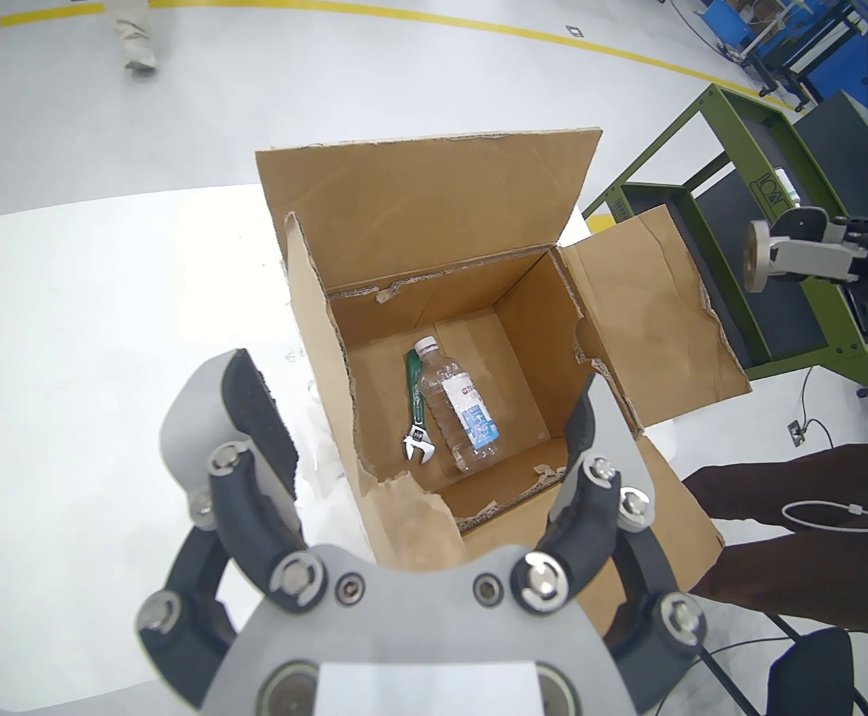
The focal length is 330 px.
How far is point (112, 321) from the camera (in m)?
0.379
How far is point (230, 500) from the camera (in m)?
0.071
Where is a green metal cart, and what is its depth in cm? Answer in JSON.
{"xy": [746, 170], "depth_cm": 64.4}
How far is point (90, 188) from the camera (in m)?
0.974
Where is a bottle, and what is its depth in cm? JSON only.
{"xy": [461, 413], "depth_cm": 39.7}
